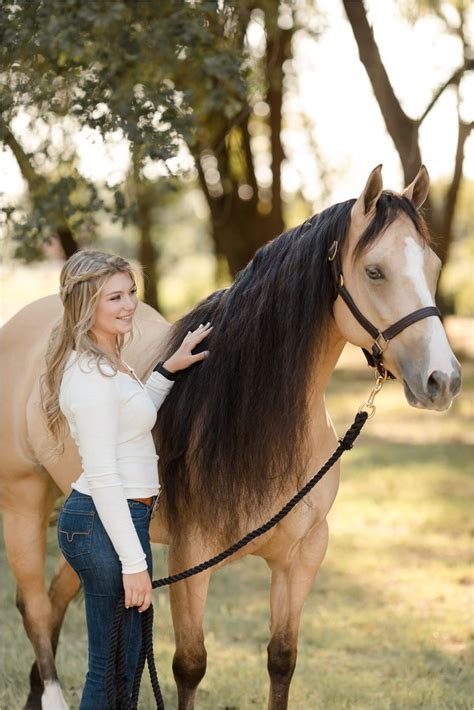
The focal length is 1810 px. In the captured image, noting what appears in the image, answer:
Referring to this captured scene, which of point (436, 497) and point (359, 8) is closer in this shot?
point (359, 8)

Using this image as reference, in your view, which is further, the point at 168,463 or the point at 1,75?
the point at 1,75

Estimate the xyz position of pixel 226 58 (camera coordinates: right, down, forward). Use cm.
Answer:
(-5, -132, 803)

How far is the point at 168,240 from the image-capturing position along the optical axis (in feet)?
257

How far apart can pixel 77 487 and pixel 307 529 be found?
51.3 inches

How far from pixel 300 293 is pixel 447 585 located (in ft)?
21.7

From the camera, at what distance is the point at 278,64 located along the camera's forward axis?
744 inches

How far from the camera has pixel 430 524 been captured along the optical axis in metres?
15.0

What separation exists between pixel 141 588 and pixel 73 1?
3.39 metres

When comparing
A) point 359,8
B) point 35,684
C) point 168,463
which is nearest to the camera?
point 168,463

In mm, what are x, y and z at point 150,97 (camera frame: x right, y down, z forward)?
(-374, -1113, 7820)

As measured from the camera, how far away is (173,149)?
768 centimetres

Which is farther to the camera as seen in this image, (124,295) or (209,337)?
(209,337)

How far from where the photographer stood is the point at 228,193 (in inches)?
949

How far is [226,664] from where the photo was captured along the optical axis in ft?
28.4

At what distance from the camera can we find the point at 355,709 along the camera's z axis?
7359 mm

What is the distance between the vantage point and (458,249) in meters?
47.7

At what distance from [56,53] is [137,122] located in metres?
0.46

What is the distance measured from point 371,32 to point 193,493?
8.15 m

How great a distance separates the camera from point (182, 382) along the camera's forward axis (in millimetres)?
5918

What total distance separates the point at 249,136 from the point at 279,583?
1994 cm

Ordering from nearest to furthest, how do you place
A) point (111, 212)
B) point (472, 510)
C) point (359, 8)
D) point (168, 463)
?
point (168, 463) → point (111, 212) → point (359, 8) → point (472, 510)

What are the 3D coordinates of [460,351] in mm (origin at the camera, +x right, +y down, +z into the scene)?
(4372, -68, 35406)
